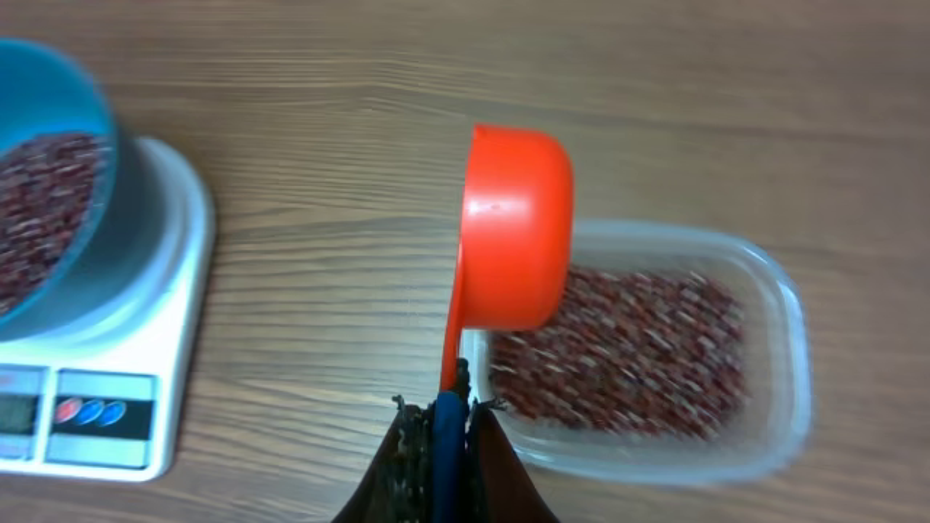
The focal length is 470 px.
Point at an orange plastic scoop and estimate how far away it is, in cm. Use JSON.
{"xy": [515, 234], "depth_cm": 11.8}
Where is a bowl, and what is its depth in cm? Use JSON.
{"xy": [615, 246], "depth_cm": 24.4}
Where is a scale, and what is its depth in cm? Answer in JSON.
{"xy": [92, 372], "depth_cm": 28.8}
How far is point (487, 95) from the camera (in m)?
0.345
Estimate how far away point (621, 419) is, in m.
0.255
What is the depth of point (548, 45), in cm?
35.2
